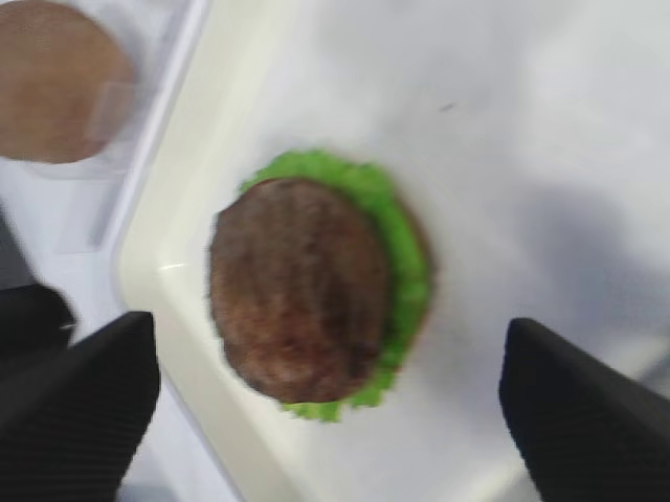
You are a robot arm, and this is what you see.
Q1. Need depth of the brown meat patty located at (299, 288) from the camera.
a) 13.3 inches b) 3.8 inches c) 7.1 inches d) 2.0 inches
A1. c

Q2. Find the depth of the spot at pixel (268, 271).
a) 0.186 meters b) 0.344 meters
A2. a

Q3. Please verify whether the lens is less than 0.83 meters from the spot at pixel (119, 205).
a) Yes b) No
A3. a

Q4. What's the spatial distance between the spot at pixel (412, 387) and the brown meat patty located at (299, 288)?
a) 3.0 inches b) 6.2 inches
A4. a

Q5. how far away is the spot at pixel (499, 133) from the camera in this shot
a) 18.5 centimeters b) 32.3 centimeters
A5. a

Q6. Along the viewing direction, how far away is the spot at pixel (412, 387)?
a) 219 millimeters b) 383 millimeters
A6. a

